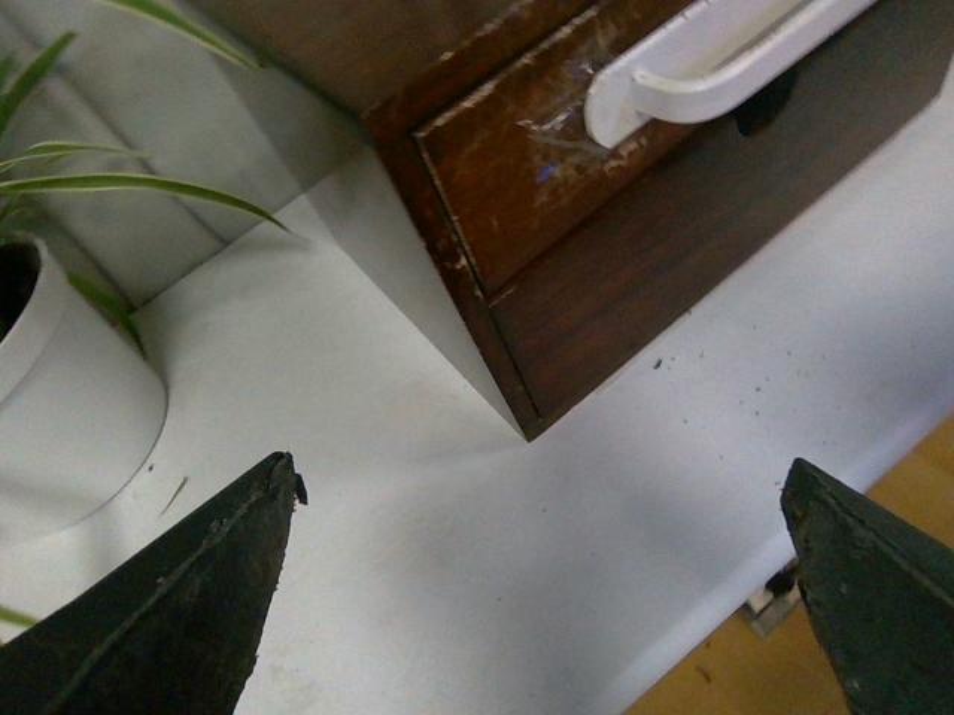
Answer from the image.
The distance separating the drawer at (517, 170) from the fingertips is 13.9 cm.
